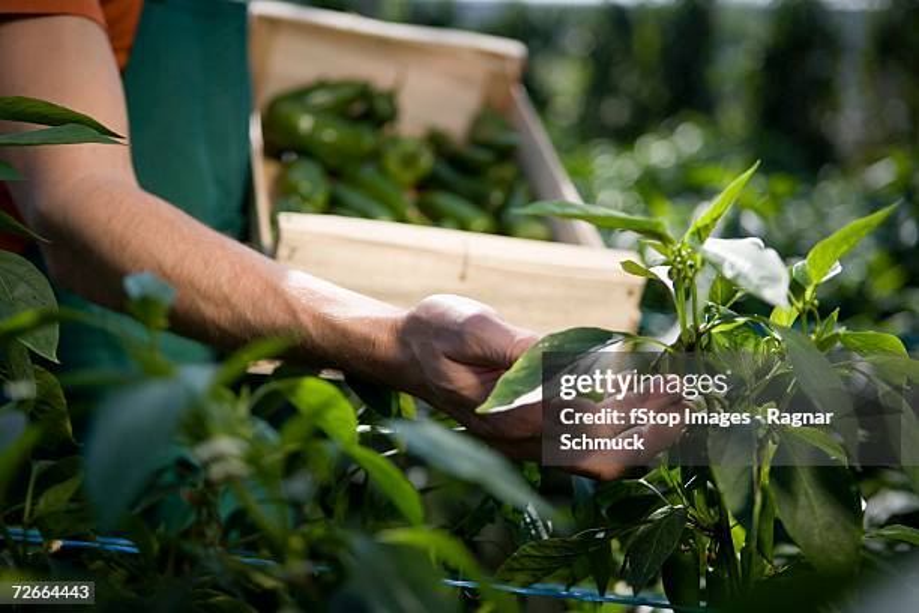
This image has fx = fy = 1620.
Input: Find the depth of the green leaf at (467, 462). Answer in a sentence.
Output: The green leaf at (467, 462) appears at a camera distance of 89.8cm.
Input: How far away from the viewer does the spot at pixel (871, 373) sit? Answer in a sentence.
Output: The range from the camera to the spot at pixel (871, 373) is 117.1cm.
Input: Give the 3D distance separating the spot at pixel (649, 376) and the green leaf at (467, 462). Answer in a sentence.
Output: The 3D distance between the spot at pixel (649, 376) and the green leaf at (467, 462) comes to 34.0cm.
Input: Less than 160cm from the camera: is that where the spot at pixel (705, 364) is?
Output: Yes
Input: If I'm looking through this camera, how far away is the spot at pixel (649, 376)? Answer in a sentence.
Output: From the viewpoint of this photo, the spot at pixel (649, 376) is 120.8cm away.
